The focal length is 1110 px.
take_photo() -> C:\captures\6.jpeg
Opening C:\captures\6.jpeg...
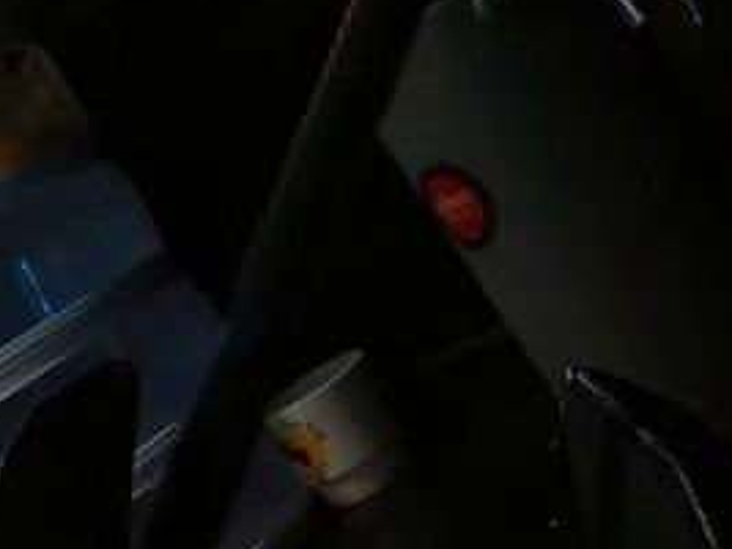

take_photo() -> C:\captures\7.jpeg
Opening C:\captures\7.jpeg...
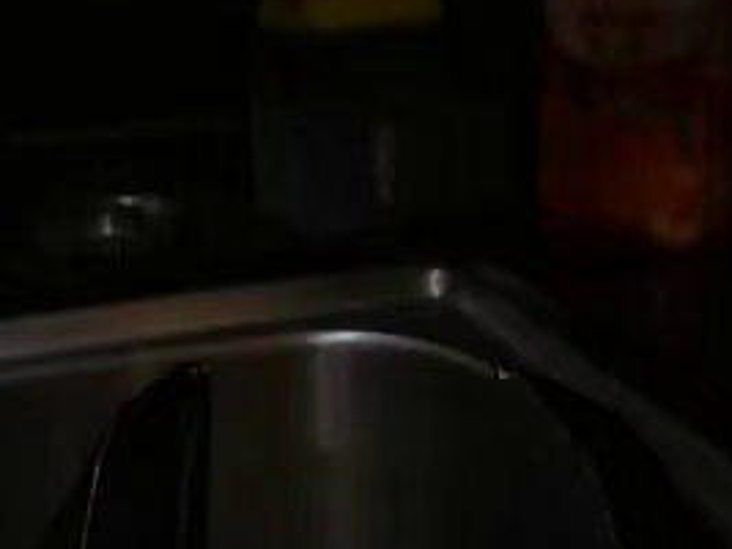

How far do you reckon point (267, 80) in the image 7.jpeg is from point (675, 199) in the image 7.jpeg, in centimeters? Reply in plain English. Close to 20.2 cm.
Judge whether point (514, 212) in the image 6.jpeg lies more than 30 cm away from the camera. yes
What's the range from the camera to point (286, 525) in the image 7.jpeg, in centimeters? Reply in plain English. Depth: 51.0 cm.
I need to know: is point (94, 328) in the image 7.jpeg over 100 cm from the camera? no
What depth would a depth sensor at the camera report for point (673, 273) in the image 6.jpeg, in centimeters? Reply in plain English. It's about 48.6 cm away.
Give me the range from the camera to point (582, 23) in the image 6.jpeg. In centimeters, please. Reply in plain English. 47.2 cm from the camera.
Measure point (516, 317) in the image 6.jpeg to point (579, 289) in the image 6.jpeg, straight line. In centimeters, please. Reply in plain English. They're about 3.9 cm apart.
